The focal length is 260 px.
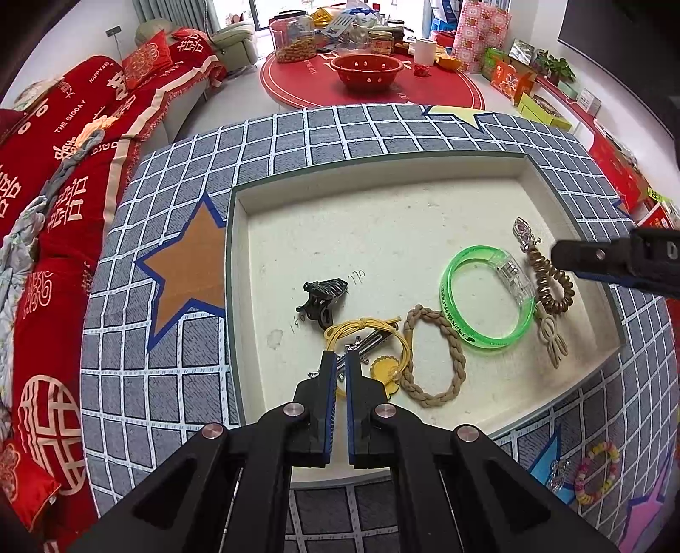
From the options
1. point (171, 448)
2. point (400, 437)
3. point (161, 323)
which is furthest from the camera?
point (161, 323)

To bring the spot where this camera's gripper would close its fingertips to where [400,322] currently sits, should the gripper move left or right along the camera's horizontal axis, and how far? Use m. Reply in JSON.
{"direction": "right", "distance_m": 0.037}

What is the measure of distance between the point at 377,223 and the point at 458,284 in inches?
3.03

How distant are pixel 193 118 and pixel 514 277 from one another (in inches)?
79.84

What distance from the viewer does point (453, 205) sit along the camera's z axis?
0.673 feet

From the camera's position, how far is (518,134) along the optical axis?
26.2cm

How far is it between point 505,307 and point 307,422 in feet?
0.539

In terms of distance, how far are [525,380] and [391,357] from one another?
0.104 m

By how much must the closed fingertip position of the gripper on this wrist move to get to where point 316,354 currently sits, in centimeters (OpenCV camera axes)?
(-1.7, 0.6, 3.3)

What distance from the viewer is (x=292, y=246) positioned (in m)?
0.195

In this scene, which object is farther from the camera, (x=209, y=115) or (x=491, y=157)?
(x=209, y=115)

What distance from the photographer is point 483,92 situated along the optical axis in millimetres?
1334

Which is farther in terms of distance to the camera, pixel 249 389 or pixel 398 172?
pixel 398 172

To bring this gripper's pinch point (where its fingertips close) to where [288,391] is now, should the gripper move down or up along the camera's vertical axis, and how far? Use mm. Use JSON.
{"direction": "down", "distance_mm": 29}

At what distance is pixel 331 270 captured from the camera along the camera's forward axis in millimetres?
185

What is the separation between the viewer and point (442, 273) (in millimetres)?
180

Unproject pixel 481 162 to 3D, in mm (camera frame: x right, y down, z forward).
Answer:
(131, -121, 202)

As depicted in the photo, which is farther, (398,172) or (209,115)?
(209,115)

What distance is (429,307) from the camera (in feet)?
0.559

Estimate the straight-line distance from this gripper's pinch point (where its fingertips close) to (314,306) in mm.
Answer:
41

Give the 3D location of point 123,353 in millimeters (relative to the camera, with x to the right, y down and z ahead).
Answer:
(-198, 56, 170)

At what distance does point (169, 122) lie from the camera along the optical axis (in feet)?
2.917

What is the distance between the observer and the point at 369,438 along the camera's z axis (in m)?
0.069

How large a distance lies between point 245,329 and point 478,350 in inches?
6.08

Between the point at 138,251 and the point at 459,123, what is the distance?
0.408m

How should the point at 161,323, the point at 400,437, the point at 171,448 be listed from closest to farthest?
the point at 400,437
the point at 171,448
the point at 161,323

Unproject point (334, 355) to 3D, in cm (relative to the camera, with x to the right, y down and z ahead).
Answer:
(-0.3, 2.7, 10.6)
